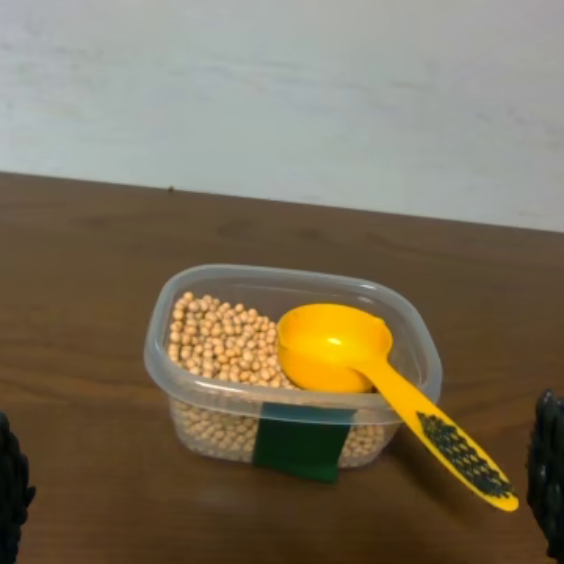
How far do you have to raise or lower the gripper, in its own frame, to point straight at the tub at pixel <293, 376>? down: 9.4 centimeters
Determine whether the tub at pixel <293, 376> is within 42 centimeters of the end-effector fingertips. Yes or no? yes
